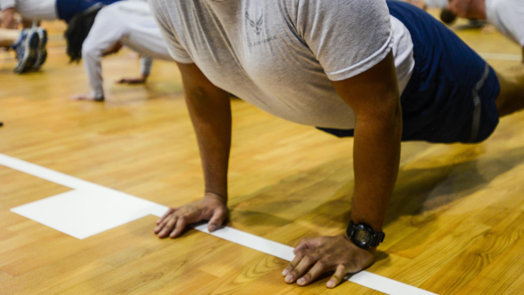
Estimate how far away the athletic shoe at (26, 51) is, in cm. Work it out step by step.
Edge pixels: (26, 28), (20, 72)
Physical span across the line of sight ≈ 35.0 cm
Apparent span = √((26 − 20)² + (72 − 28)²) = 44 px
Focal length ≈ 540 px
Distance = focal length × physical span ÷ apparent span = 540 × 35.0 ÷ 44 = 429.5 cm
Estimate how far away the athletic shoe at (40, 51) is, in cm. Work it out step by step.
Edge pixels: (41, 26), (39, 69)
Physical span across the line of sight ≈ 34.0 cm
Apparent span = √((41 − 39)² + (69 − 26)²) = 43 px
Distance = focal length × physical span ÷ apparent span = 540 × 34.0 ÷ 43 = 427.0 cm
